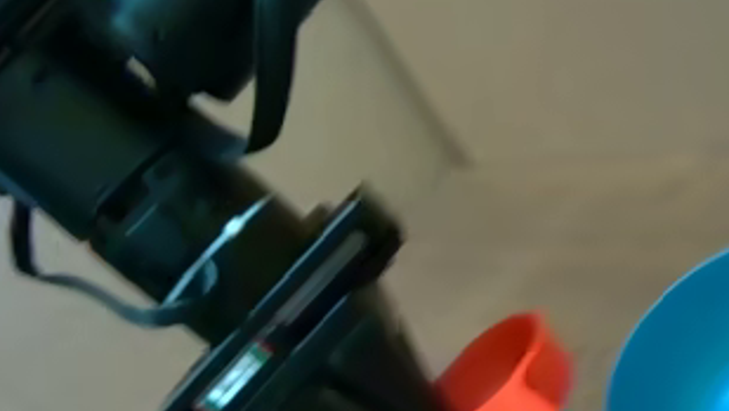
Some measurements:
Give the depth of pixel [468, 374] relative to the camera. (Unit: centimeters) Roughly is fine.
Somewhere near 28 cm.
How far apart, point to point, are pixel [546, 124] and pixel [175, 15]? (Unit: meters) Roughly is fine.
Somewhere around 0.67 m.
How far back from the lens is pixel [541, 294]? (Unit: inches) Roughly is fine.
I'd estimate 27 in.
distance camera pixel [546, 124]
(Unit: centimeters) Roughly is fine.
Around 86 cm.
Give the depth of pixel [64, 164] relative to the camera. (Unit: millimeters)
Roughly 253 mm from the viewpoint.
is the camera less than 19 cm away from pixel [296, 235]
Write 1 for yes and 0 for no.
0
